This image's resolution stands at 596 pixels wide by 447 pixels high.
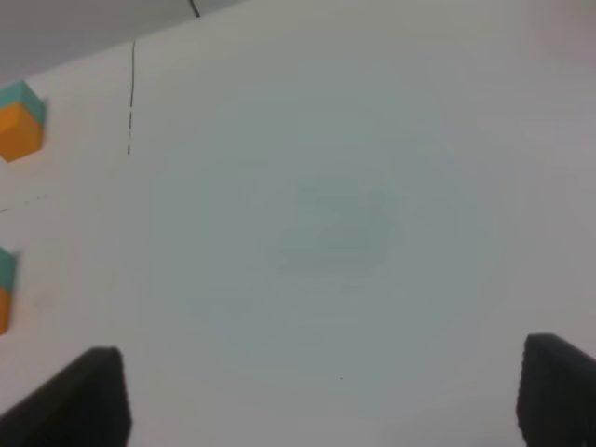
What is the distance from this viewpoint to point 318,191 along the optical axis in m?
0.466

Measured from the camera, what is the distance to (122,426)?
4.59 inches

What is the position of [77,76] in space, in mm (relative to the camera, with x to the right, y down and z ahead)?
(-259, -179, 673)

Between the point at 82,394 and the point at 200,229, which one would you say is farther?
the point at 200,229

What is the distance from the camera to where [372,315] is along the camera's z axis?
1.275ft

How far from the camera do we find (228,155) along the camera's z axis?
20.58 inches

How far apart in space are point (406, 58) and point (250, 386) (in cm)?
33.2

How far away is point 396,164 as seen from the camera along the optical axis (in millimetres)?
458

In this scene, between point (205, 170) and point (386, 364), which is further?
point (205, 170)

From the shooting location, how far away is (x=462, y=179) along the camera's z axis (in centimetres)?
43.1

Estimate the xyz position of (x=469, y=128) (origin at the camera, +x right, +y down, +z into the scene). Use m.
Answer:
(0.141, -0.080, 0.457)

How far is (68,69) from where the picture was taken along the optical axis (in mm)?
689

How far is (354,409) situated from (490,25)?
372 millimetres

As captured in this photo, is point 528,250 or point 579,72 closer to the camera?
point 528,250

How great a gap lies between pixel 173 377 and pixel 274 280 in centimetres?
10.1

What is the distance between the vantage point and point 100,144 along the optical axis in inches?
23.10

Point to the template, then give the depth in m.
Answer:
(19, 126), 0.594 m

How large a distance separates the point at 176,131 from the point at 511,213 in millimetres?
329
